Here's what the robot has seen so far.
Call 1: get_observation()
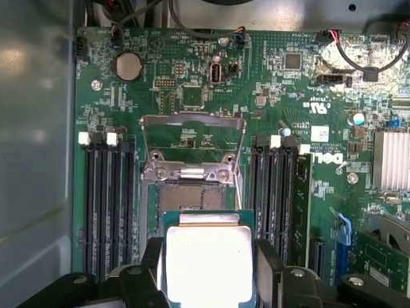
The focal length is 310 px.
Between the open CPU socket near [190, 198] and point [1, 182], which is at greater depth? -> the open CPU socket near [190, 198]
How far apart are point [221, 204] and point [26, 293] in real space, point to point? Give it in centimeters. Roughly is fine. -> 14 cm
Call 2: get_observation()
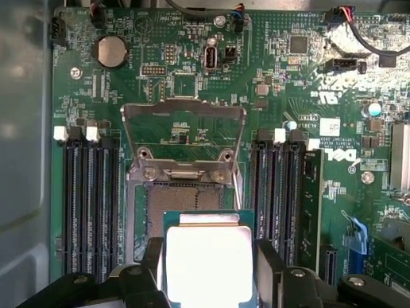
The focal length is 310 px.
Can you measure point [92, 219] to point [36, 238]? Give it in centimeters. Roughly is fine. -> 4 cm
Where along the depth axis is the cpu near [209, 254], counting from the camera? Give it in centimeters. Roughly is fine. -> 14 cm
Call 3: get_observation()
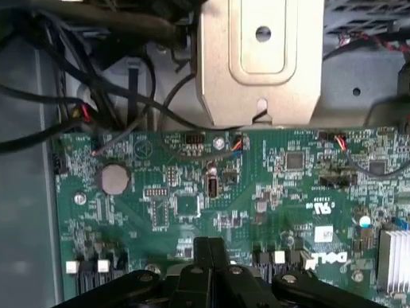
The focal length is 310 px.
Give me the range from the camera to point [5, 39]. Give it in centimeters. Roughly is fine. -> 14 cm
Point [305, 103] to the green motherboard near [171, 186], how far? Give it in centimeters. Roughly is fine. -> 11 cm
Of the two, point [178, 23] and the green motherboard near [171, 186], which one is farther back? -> the green motherboard near [171, 186]
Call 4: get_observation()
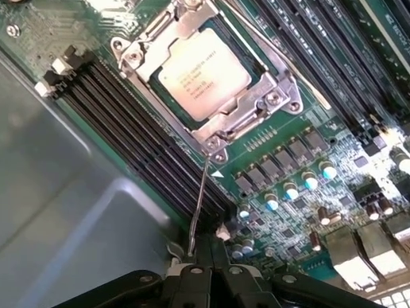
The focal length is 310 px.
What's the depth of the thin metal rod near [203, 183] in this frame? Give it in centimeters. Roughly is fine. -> 21 cm
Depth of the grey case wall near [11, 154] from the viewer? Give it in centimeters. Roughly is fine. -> 16 cm
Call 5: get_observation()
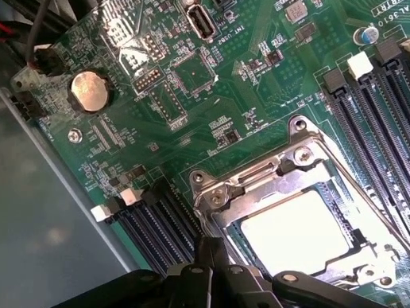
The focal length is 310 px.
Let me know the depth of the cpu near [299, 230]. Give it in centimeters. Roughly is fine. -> 16 cm
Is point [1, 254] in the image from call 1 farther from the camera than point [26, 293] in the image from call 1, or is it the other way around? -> point [26, 293] in the image from call 1
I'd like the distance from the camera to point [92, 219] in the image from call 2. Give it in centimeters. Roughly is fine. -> 21 cm
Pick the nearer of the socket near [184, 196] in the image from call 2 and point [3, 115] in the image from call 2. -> point [3, 115] in the image from call 2
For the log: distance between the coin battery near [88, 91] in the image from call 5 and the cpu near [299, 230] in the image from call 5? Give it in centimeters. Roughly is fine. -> 12 cm
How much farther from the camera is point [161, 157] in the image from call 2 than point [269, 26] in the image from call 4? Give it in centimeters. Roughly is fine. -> 4 cm
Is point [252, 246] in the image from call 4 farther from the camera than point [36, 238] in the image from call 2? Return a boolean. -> true
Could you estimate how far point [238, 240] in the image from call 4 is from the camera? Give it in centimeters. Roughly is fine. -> 24 cm
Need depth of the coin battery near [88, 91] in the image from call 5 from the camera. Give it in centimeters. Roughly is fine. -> 15 cm
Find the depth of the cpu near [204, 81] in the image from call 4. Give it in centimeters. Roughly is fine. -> 18 cm
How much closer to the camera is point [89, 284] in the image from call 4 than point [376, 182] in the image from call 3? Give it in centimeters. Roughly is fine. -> 7 cm
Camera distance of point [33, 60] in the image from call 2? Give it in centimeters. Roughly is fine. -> 18 cm
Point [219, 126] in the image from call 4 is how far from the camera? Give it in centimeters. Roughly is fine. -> 19 cm
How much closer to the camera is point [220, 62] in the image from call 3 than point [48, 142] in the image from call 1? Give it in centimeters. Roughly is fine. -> 8 cm
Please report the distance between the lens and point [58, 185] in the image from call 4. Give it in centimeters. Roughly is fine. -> 18 cm
